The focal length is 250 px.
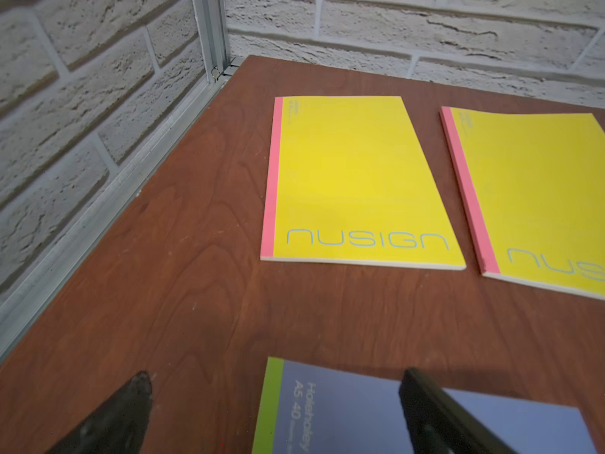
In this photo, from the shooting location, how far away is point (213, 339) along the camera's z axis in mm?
153

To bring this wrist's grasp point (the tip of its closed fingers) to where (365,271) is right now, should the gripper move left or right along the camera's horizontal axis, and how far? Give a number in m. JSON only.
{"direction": "right", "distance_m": 0.053}

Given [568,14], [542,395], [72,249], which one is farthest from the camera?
[568,14]

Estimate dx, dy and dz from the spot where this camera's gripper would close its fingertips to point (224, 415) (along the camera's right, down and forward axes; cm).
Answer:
(-3.4, 4.3, 3.8)

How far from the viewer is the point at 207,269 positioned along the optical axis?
18.0 cm

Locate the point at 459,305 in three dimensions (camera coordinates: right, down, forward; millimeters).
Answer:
(104, 49, 179)

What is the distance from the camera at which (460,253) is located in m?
0.199

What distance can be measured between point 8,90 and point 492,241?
37.6 cm

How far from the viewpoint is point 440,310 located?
0.175 m

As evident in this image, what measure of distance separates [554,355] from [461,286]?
57 mm

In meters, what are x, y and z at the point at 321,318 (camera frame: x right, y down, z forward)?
(0.011, 0.056, 0.166)

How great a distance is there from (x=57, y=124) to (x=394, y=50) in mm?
411

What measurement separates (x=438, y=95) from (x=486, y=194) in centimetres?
16.2

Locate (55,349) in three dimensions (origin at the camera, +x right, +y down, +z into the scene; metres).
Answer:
(-0.153, 0.071, 0.142)

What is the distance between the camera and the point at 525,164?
10.37 inches

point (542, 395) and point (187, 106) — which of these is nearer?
point (542, 395)

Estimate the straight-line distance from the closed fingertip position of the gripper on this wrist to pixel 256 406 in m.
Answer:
0.060

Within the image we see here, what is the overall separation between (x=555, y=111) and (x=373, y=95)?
209mm

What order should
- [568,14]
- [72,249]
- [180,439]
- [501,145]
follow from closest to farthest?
[180,439]
[72,249]
[501,145]
[568,14]

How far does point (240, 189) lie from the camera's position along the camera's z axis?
0.227m

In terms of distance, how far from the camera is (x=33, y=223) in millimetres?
202

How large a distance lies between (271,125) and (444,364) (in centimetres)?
25.2

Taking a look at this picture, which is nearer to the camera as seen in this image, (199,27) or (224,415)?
(224,415)

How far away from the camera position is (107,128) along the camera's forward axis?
257mm

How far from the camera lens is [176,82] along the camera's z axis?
352 mm

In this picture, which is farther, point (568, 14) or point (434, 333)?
point (568, 14)

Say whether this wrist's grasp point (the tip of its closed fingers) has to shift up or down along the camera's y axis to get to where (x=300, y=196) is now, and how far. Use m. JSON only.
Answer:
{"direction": "up", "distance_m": 0.076}
